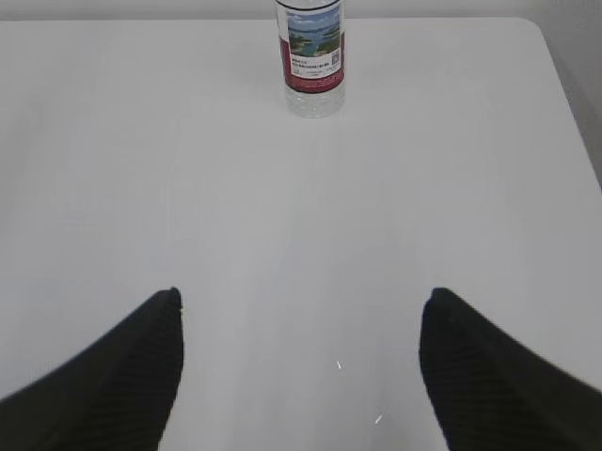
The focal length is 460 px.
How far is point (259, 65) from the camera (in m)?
0.541
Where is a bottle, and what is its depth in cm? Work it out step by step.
Pixel: (310, 23)
Edge pixels: (283, 59), (344, 57)
Apparent size = √((344 - 283)² + (59 - 57)²) = 61 px
Actual size ≈ 5.7 cm
Distance = focal length × actual size / apparent size = 460 × 5.7 / 61 = 43.0 cm
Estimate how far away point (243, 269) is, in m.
0.382
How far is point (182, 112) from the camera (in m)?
0.500
